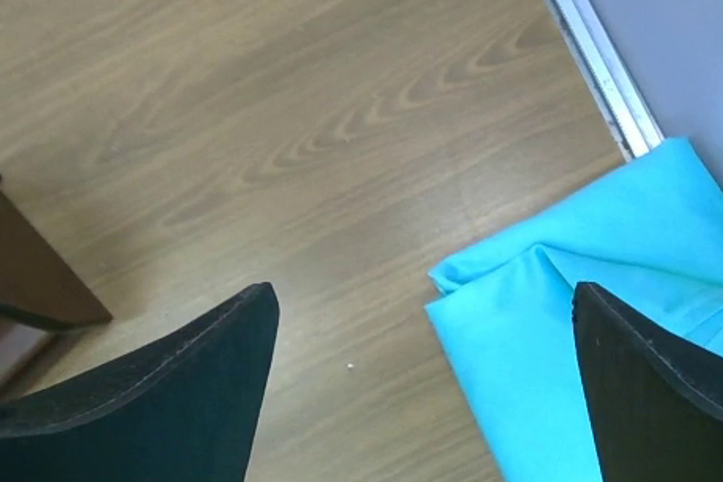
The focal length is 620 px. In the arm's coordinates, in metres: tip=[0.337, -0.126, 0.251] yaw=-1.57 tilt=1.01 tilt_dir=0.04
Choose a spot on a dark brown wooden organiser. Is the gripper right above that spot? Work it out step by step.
Dark brown wooden organiser: pixel (10, 292)
Going straight down, the gripper lands at: (457, 300)
Error right in the image ~ -0.235 m
Error up in the image ~ 0.006 m
Image right, in the arm's axes = (cos(yaw), sin(yaw)) = (cos(-1.57), sin(-1.57)) = (0.001, -1.000)
Image up, in the arm's axes = (-sin(yaw), cos(yaw)) = (1.000, 0.001)
Move = error right * image right + error up * image up = -0.235 * (0.001, -1.000) + 0.006 * (1.000, 0.001) = (0.006, 0.235) m
New position = tip + move = (0.337, -0.126) + (0.006, 0.235) = (0.343, 0.109) m
Distance to move = sqrt(0.006**2 + 0.235**2) = 0.235 m
Lined up (within 0.02 m)? 0.235 >= 0.02, so no
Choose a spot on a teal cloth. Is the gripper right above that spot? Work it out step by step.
Teal cloth: pixel (651, 232)
Going straight down, the gripper lands at: (457, 300)
Error right in the image ~ 0.114 m
Error up in the image ~ 0.038 m
Image right, in the arm's axes = (cos(yaw), sin(yaw)) = (cos(-1.57), sin(-1.57)) = (0.001, -1.000)
Image up, in the arm's axes = (-sin(yaw), cos(yaw)) = (1.000, 0.001)
Move = error right * image right + error up * image up = 0.114 * (0.001, -1.000) + 0.038 * (1.000, 0.001) = (0.038, -0.114) m
New position = tip + move = (0.337, -0.126) + (0.038, -0.114) = (0.375, -0.240) m
Distance to move = sqrt(0.038**2 + (-0.114)**2) = 0.120 m
Lined up (within 0.02 m)? 0.120 >= 0.02, so no
